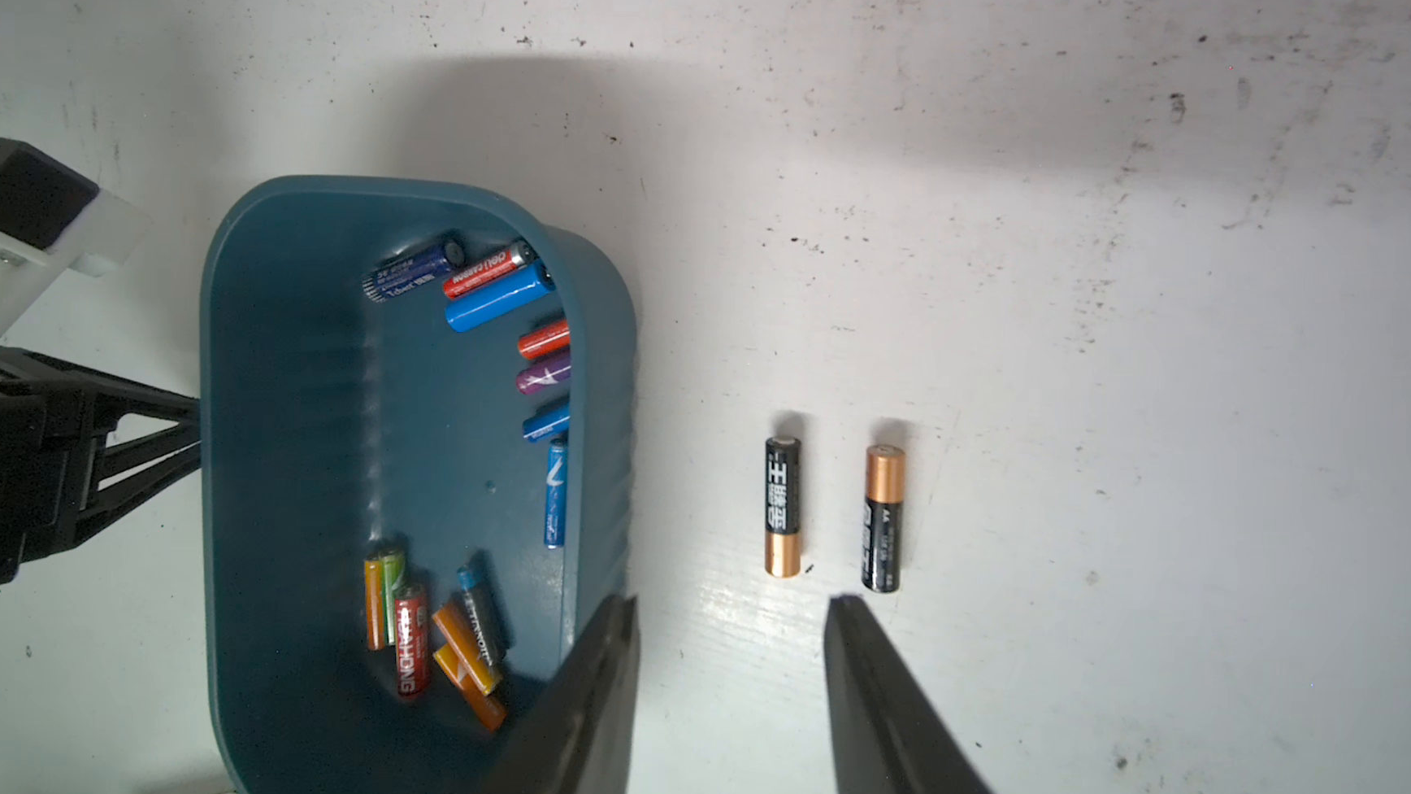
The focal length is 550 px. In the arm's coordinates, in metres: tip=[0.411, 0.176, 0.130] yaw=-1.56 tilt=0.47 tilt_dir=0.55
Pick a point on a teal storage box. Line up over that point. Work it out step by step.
Teal storage box: pixel (300, 420)
Going straight down, the gripper lands at: (800, 440)
Offset right in the image ≈ -0.219 m
Offset up in the image ≈ -0.003 m
Image right, in the arm's axes = (cos(yaw), sin(yaw)) = (cos(-1.56), sin(-1.56)) = (0.011, -1.000)
Image up, in the arm's axes = (-sin(yaw), cos(yaw)) = (1.000, 0.011)
Move = offset right · image right + offset up · image up = -0.219 · (0.011, -1.000) + (-0.003) · (1.000, 0.011) = (-0.005, 0.219) m
Goal = tip + move = (0.411, 0.176) + (-0.005, 0.219) = (0.406, 0.395) m
Length of the move = √((-0.005)² + 0.219²) = 0.219 m
Lined up already (within 0.02 m)? 0.219 ≥ 0.02, so no
